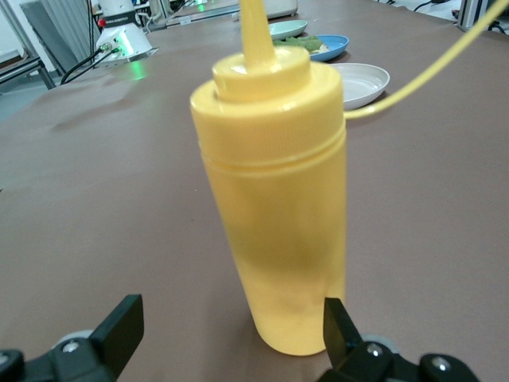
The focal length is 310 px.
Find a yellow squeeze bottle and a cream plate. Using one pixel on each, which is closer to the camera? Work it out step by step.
Yellow squeeze bottle: pixel (269, 119), depth ≈ 10.1 cm
Cream plate: pixel (364, 81), depth ≈ 53.4 cm
Comparison: 10.1 < 53.4
Closer: yellow squeeze bottle
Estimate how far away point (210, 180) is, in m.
0.131
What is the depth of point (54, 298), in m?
0.275
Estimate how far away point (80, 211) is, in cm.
38.2
